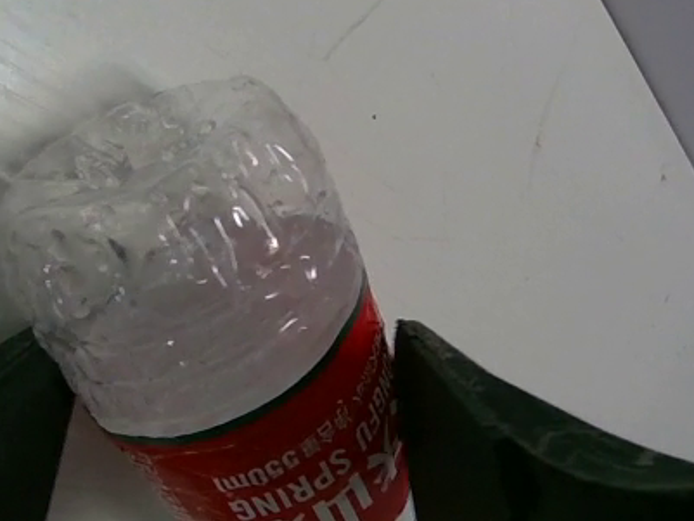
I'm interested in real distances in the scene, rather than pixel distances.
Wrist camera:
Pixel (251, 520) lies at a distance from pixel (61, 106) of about 0.090 m.
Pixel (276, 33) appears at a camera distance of 0.170 m.
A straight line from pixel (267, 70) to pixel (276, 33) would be 0.009 m long.
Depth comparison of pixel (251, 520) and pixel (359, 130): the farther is pixel (359, 130).
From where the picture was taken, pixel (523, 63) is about 0.253 m away.
